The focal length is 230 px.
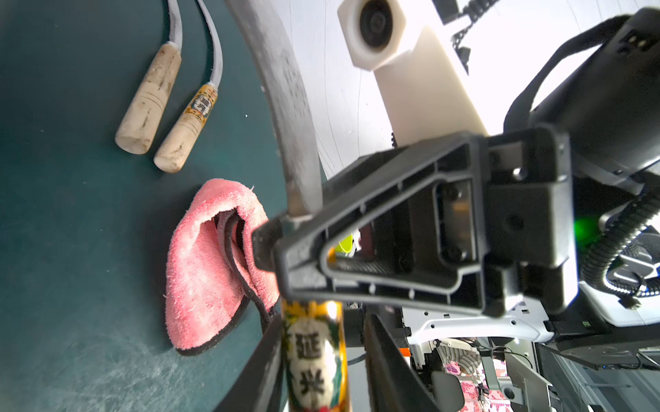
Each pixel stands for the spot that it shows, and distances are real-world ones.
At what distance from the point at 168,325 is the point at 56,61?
19.9 cm

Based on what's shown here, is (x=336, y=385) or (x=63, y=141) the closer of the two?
(x=336, y=385)

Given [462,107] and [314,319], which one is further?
[462,107]

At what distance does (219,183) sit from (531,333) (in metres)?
0.429

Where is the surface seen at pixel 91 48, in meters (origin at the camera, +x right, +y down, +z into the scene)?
(-0.190, -0.114, 0.185)

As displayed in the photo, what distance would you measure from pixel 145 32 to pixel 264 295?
10.91 inches

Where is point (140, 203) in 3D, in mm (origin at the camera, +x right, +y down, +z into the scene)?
(-158, 2, 194)

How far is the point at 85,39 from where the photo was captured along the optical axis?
7.19 inches

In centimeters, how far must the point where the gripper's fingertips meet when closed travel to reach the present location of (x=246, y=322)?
21.6

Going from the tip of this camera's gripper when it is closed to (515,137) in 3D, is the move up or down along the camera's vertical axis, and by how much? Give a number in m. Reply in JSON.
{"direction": "up", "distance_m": 0.072}

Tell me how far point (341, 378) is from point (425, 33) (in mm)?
129

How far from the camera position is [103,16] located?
0.199 meters

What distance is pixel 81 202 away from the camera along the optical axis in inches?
6.28

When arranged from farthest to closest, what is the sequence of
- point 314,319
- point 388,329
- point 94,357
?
point 388,329 > point 94,357 > point 314,319

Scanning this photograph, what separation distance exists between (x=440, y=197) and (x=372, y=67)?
60 millimetres

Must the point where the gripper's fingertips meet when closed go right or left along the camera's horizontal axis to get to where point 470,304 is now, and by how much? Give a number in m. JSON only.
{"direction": "right", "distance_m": 0.056}

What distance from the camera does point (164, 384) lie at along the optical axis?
0.595 ft

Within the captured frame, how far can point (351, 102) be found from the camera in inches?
23.54

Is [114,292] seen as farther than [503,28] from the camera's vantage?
No

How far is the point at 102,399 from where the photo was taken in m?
0.148

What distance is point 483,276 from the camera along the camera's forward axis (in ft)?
0.297

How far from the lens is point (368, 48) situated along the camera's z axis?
0.101 metres

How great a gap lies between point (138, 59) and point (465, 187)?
0.293 m

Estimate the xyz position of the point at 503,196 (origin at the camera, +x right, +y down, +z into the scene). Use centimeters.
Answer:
(6.5, -0.2, 8.5)

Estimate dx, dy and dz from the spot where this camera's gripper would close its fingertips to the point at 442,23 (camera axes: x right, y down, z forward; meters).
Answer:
(0.052, -0.126, 0.010)

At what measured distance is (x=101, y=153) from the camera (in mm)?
177

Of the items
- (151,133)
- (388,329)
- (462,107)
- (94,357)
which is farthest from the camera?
(388,329)
